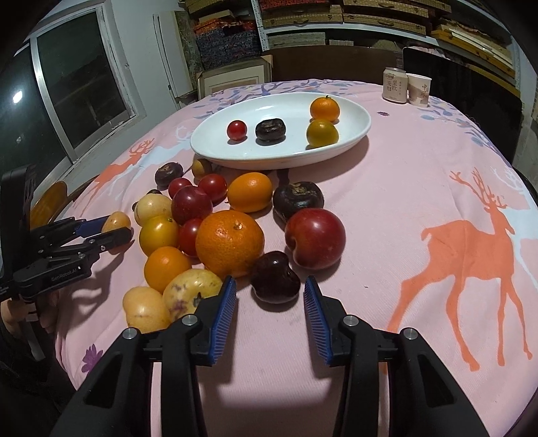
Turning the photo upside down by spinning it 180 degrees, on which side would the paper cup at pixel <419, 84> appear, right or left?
left

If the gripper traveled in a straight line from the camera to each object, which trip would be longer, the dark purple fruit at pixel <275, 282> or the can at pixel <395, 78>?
the can

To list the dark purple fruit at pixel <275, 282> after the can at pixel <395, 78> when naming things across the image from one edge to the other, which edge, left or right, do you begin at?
right

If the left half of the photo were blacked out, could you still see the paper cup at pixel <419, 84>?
yes

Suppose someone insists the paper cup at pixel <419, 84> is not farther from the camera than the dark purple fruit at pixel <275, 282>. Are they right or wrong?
wrong

